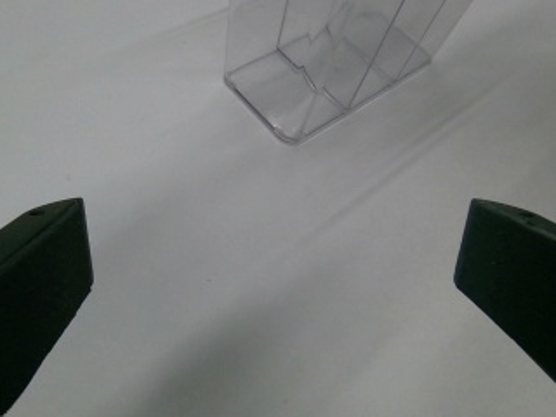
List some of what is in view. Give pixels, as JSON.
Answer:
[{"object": "organizer", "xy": [332, 59]}]

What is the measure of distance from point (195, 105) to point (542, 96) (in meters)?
0.217

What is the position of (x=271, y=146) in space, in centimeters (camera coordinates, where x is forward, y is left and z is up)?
(19.0, 0.3, 3.1)

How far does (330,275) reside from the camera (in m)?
0.164

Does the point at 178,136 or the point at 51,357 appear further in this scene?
the point at 178,136

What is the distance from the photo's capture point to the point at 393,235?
0.179m

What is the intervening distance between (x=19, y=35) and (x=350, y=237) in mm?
207

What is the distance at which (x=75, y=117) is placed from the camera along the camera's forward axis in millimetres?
176

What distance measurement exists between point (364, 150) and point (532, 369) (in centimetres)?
11.9

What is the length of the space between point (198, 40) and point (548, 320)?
0.210 meters

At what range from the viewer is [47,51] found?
0.632 ft

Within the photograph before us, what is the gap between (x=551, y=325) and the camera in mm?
74

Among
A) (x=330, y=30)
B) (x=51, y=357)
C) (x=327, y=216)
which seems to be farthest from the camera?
(x=327, y=216)

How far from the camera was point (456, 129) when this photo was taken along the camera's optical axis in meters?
0.220

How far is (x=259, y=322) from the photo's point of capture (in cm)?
14.9

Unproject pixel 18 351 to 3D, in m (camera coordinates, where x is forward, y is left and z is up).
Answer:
(0.062, 0.045, -0.025)

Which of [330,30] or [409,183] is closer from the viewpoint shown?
[330,30]

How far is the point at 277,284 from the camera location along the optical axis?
0.157 m
